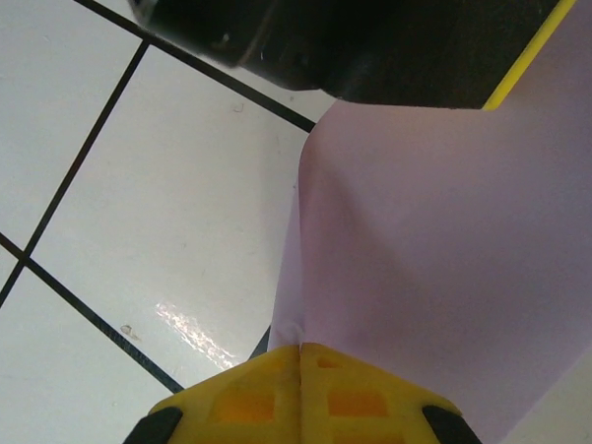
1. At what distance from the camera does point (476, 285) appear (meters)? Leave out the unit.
0.114
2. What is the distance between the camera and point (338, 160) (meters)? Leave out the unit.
0.126
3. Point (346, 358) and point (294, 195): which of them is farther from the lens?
point (294, 195)
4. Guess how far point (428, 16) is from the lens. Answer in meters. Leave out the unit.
0.065
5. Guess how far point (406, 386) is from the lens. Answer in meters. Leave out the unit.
0.070
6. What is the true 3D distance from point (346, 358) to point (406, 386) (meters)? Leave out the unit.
0.015
